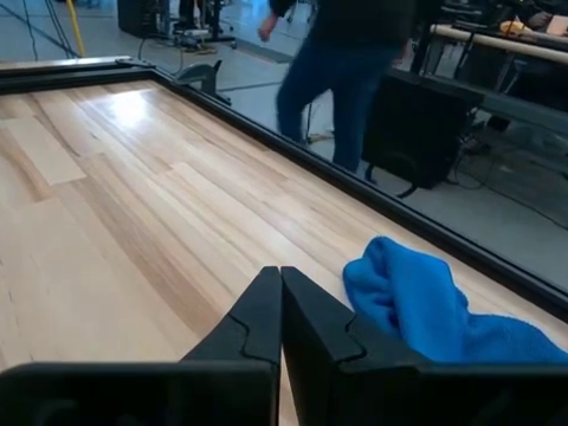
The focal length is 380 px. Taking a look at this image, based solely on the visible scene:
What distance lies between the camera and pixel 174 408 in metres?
0.034

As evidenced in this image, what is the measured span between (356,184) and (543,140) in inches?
120.56

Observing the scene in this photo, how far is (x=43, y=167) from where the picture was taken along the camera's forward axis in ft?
1.400

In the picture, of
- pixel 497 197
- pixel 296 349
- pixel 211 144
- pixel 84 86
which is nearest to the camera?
pixel 296 349

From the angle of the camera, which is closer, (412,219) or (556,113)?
(412,219)

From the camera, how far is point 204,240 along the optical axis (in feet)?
1.226

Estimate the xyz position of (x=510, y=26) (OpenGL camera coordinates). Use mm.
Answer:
(1492, 1235, -2669)

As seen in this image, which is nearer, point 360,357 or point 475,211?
point 360,357

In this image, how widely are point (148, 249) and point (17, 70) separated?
1.744ft

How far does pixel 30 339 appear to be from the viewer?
0.818 ft

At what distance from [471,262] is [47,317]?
404mm

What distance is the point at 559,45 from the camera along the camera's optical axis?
7.605 feet

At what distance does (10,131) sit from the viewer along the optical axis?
1.579 feet

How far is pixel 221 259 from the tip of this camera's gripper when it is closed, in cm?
25.5

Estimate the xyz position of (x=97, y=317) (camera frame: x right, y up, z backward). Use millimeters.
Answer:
(-141, -79, -275)

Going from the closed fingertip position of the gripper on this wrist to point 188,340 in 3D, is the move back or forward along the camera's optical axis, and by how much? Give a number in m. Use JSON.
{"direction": "forward", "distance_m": 0.167}

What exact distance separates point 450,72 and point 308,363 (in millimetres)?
3198

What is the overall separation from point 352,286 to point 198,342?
0.142 metres

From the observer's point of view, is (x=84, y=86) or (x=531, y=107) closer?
(x=84, y=86)

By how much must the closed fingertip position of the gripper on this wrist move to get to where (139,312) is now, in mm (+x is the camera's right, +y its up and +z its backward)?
(-113, -59, -177)

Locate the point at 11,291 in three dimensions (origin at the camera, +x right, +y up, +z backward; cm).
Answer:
(-21.3, -6.2, -27.7)

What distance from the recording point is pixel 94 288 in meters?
0.297

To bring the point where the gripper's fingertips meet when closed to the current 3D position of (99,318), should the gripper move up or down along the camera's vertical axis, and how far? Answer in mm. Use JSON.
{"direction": "down", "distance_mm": 61}

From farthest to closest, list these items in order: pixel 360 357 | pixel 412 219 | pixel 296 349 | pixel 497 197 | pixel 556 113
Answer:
1. pixel 497 197
2. pixel 556 113
3. pixel 412 219
4. pixel 296 349
5. pixel 360 357

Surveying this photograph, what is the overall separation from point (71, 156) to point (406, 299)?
1.368ft

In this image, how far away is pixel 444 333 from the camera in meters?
0.289

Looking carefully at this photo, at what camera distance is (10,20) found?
159.54 inches
